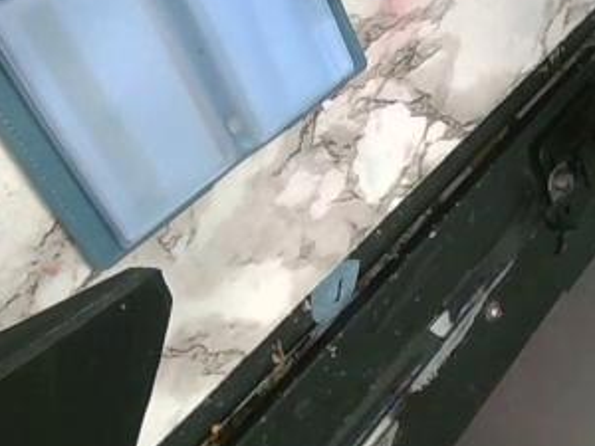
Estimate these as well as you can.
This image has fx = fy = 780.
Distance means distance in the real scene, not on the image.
[INFO] distance between the spot at 528,429 and the spot at 518,379: 1.6 in
[INFO] the spot at 123,151 / the spot at 246,16 distance: 3.0 in
[INFO] Euclidean the spot at 197,417–the spot at 443,407: 6.4 in
[INFO] nearer item, the spot at 197,417 vs the spot at 518,379: the spot at 197,417
[INFO] the spot at 461,82 vs the spot at 123,151 nearer camera: the spot at 123,151
[INFO] farther target (the spot at 246,16, the spot at 443,407): the spot at 443,407
